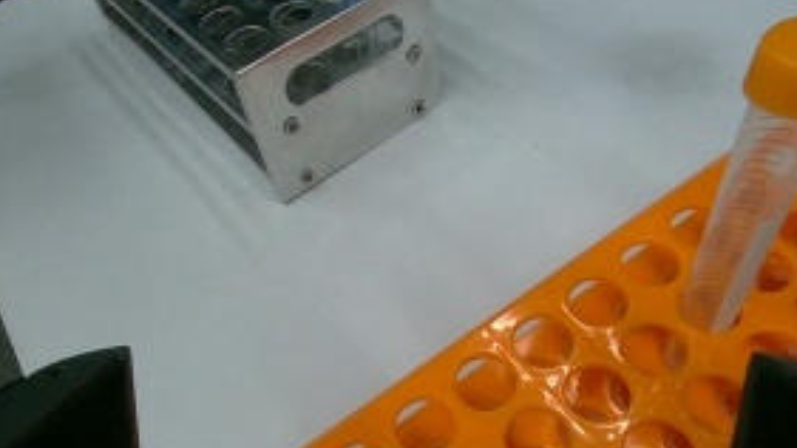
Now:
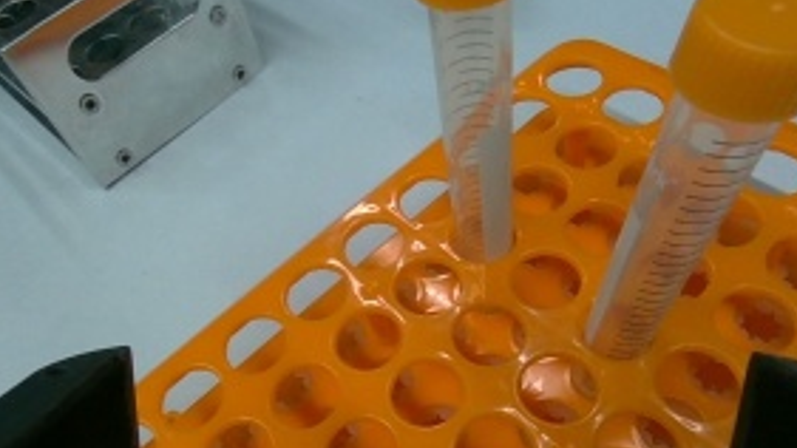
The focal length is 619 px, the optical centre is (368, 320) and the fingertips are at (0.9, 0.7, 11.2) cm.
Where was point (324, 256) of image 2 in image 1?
[543, 307]
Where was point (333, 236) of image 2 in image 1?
[548, 290]
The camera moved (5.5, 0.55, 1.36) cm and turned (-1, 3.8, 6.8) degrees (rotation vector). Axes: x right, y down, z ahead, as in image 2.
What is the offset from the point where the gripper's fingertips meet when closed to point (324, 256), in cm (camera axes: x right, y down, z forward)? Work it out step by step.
Same point in image 1: (543, 307)
Lens distortion: small
Corrected for the turn = (543, 307) rotated by (1, -3.8, -6.8) degrees = (496, 279)
Shift in x = 496 − 324 = 172 px
Pixels from centre = 496 − 368 = 128 px
Depth = (focal length × move right − pixels from centre × move ahead) / shift = (619 × 5.5 − 128 × 1.36) / 172 = (3404.5 − 174.08) / 172 = 3230.42 / 172 = 18.8 cm
Right of the camera = (x − centre x) × depth / focal length = (324 − 368) × 18.8 / 619 = -1.3 cm
Down from the camera = (y − centre y) × depth / focal length = (256 − 320) × 18.8 / 619 = -1.9 cm
Offset = (right, down, depth) − fingertips = (-1.3, -1.9, 18.8) − (0.9, 0.7, 11.2) = (-2.2, -2.6, 7.6) cm
Is that point where the fingertips would close? no
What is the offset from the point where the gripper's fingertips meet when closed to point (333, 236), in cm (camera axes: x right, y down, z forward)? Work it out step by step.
Same point in image 1: (548, 290)
Lens distortion: small
Corrected for the turn = (548, 290) rotated by (1, -3.8, -6.8) degrees = (499, 261)
Shift in x = 499 − 333 = 166 px
Pixels from centre = 499 − 368 = 131 px
Depth = (focal length × move right − pixels from centre × move ahead) / shift = (619 × 5.5 − 131 × 1.36) / 166 = (3404.5 − 178.16) / 166 = 3226.34 / 166 = 19.4 cm
Right of the camera = (x − centre x) × depth / focal length = (333 − 368) × 19.4 / 619 = -1.1 cm
Down from the camera = (y − centre y) × depth / focal length = (236 − 320) × 19.4 / 619 = -2.6 cm
Offset = (right, down, depth) − fingertips = (-1.1, -2.6, 19.4) − (0.9, 0.7, 11.2) = (-2.0, -3.3, 8.2) cm
Is that point where the fingertips would close? no
